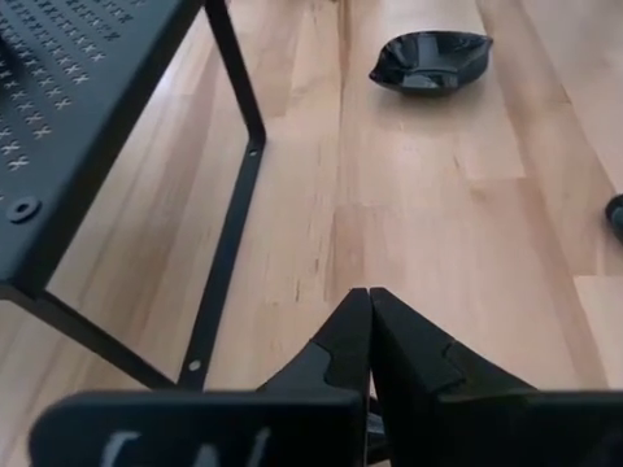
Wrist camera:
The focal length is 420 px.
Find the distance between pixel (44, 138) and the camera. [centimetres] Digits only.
15.1
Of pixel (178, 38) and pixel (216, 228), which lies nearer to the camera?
pixel (178, 38)
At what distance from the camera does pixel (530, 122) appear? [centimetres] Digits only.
31.7
